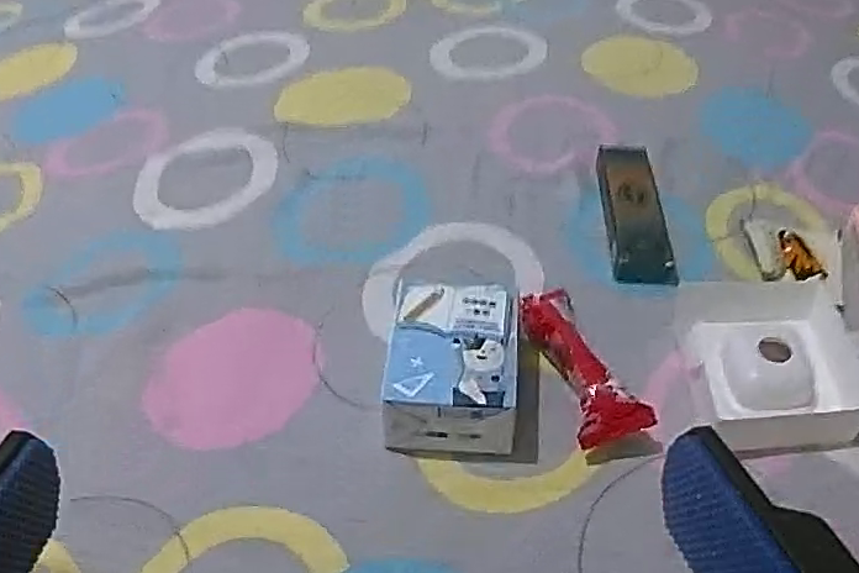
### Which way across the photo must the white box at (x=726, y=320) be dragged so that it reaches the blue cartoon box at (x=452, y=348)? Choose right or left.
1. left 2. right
1.

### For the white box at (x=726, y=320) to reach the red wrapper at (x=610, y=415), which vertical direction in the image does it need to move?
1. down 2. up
1.

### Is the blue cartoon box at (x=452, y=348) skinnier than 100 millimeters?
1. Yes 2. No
1.

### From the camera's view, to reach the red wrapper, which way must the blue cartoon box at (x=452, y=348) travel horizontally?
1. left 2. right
2.

